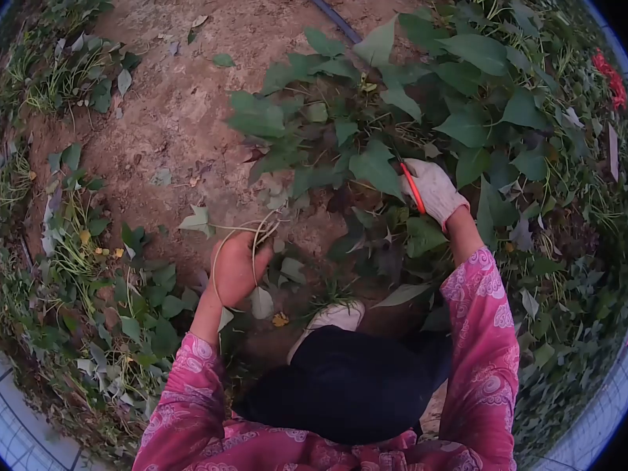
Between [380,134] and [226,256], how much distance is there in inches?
12.99

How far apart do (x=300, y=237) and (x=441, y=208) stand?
0.305 m

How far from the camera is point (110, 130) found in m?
0.390

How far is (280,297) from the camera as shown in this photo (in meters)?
0.526

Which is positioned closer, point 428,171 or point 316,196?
point 428,171

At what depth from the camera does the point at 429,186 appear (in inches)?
12.46

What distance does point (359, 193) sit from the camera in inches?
18.25

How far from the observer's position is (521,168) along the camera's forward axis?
0.224 meters

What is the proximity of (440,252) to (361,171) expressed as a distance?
0.222 meters

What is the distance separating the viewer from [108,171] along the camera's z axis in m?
0.403

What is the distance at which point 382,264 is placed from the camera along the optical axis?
0.370m

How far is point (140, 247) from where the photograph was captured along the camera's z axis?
396 mm

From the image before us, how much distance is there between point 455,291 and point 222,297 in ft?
1.016

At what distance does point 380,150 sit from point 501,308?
277 mm

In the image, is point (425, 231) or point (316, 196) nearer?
point (425, 231)

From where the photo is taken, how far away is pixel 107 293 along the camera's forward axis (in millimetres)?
420

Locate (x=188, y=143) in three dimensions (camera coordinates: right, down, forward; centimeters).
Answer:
(-27.7, -20.5, 45.5)

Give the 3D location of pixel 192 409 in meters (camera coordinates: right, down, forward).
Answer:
(-0.147, 0.218, 0.214)

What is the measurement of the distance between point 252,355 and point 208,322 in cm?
29.9

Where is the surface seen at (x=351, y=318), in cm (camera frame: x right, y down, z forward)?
(8.5, 18.7, 51.9)
